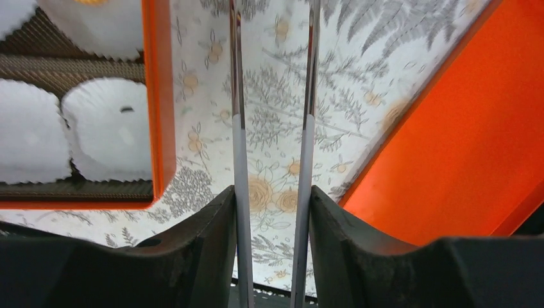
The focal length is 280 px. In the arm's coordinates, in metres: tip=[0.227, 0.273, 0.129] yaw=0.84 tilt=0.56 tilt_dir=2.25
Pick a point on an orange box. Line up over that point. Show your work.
Orange box: pixel (450, 182)
Where the gripper would land: (261, 134)
Gap right in the picture ≈ 0.212 m
Gap up in the picture ≈ -0.063 m
Picture right, in the arm's axes = (cos(yaw), sin(yaw)) = (cos(0.84), sin(0.84)) = (0.667, 0.745)
Picture up, in the arm's axes = (-sin(yaw), cos(yaw)) = (-0.745, 0.667)
Move = gap right * picture right + gap up * picture up = 0.212 * (0.667, 0.745) + (-0.063) * (-0.745, 0.667) = (0.188, 0.116) m
Target = tip + move = (0.227, 0.273) + (0.188, 0.116) = (0.415, 0.389) m
Distance to move = sqrt(0.188^2 + 0.116^2) = 0.221 m
Lined up already (within 0.02 m)? 0.221 >= 0.02, so no
